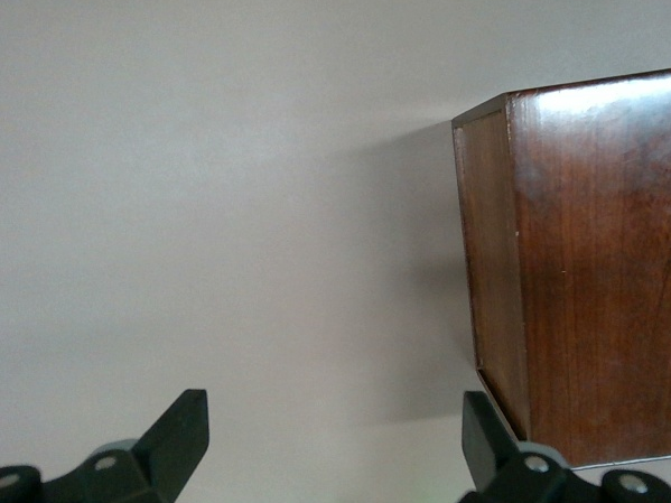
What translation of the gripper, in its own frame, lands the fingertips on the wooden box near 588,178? Right 195 millimetres / up 104 millimetres / forward 199 millimetres.
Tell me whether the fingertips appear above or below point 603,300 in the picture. Below.
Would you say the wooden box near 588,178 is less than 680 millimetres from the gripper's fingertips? Yes.
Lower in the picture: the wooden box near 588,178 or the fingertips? The fingertips.
